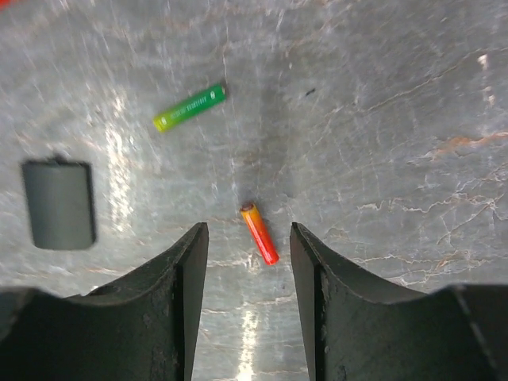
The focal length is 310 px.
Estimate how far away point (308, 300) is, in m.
0.102
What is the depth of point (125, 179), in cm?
19.2
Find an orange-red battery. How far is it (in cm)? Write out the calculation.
Pixel: (249, 212)
Endpoints: (245, 203), (275, 262)
Size in pixels = √((275 − 245)² + (262 − 203)²) = 66 px
Actual size ≈ 4.4 cm
Depth = focal length × actual size / size in pixels = 310 × 4.4 / 66 = 20.7 cm
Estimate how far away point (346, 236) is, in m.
0.214
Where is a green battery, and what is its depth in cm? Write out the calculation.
Pixel: (210, 97)
Endpoints: (155, 126), (225, 89)
Size in pixels = √((225 − 155)² + (126 − 89)²) = 79 px
Actual size ≈ 4.4 cm
Depth = focal length × actual size / size in pixels = 310 × 4.4 / 79 = 17.3 cm
